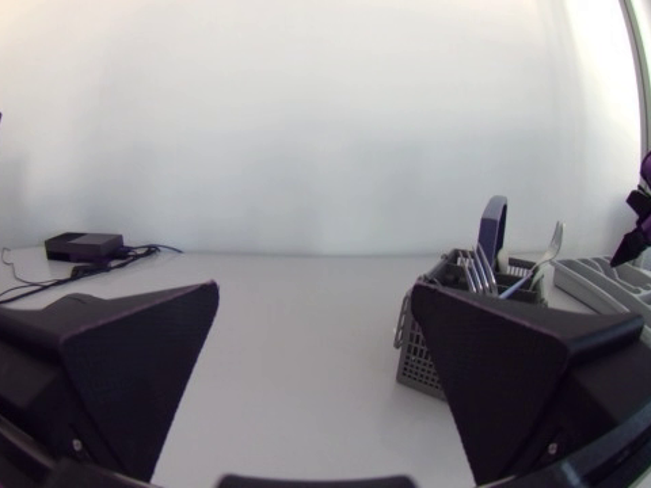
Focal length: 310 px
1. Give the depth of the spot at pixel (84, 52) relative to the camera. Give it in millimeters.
610 millimeters.
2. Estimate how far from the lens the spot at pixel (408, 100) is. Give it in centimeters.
72.6 centimeters.
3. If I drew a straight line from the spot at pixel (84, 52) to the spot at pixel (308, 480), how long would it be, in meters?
1.178 meters.
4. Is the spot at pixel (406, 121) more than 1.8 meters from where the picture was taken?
No.
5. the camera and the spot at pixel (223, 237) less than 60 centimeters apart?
No.
